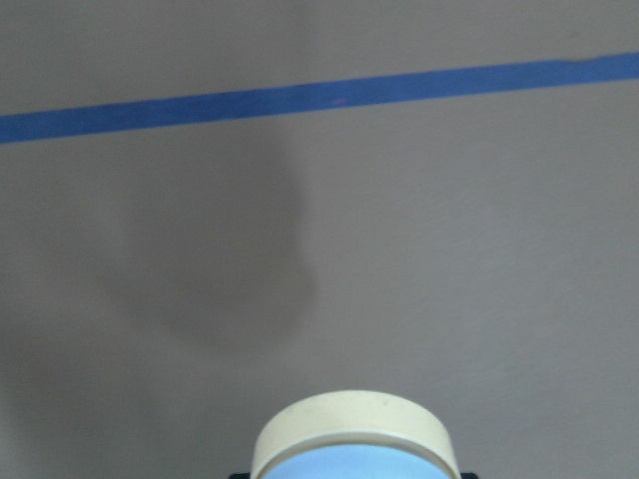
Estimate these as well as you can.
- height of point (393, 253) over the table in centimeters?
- 0.0 cm
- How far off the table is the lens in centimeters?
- 18.6 cm
